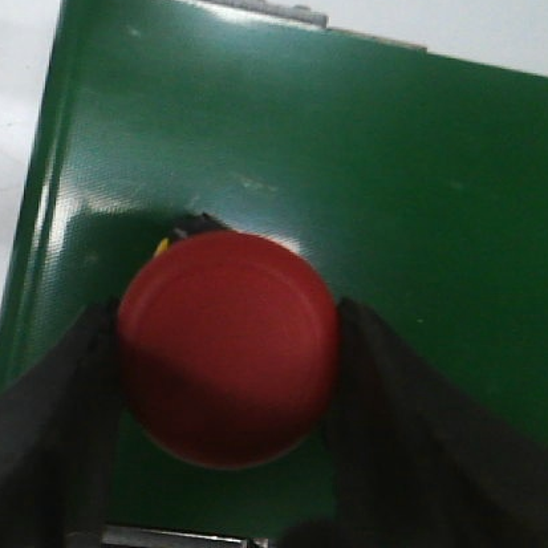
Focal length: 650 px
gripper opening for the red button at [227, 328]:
38mm
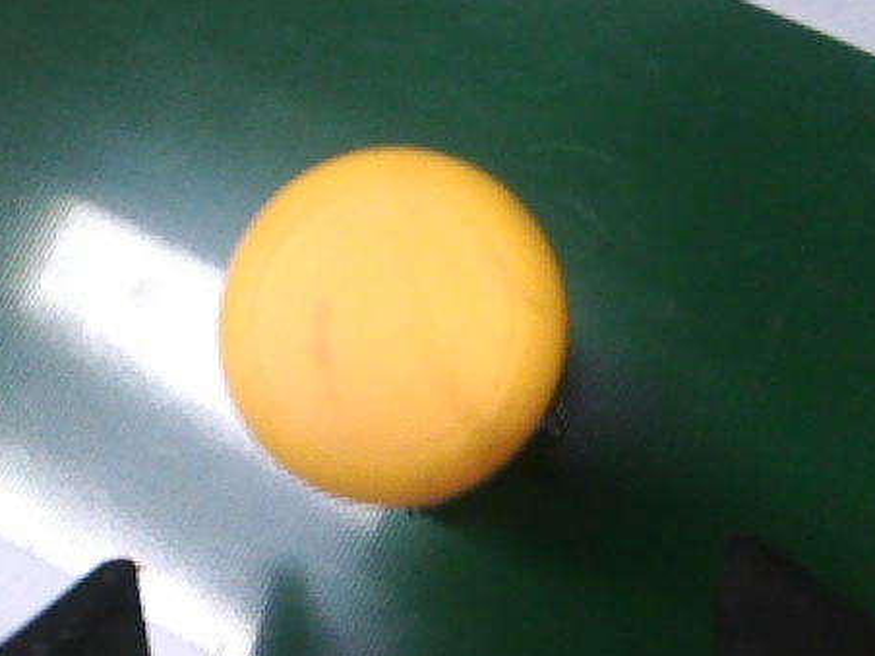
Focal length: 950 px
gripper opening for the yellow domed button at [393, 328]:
40mm
